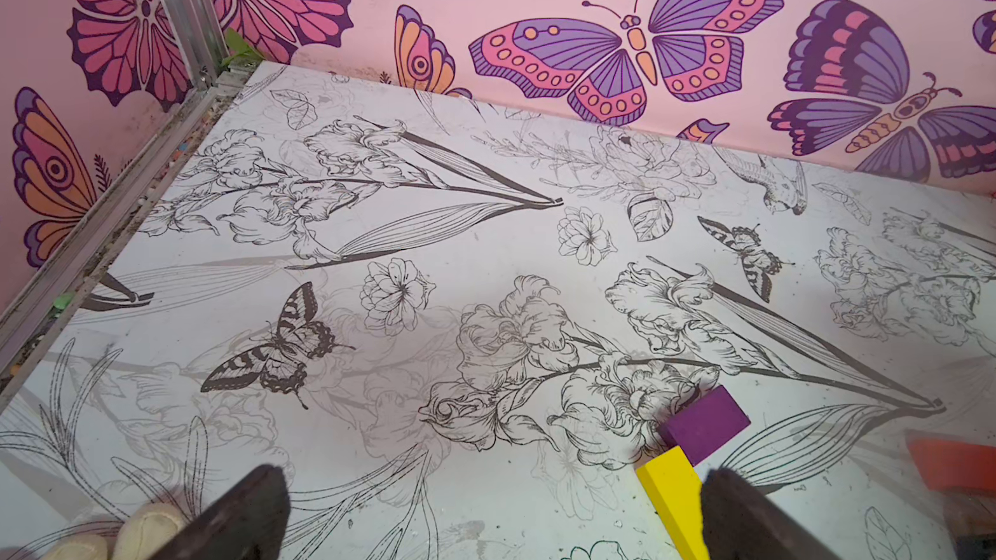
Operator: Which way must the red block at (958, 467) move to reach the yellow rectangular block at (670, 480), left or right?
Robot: left
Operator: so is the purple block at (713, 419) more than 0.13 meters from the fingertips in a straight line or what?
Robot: yes
